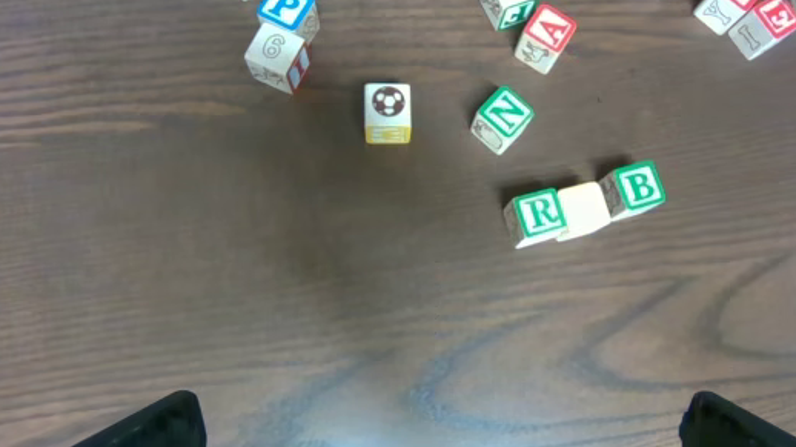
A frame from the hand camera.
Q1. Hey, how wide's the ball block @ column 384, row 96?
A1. 30 millimeters.

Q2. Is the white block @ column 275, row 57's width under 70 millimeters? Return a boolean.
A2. True

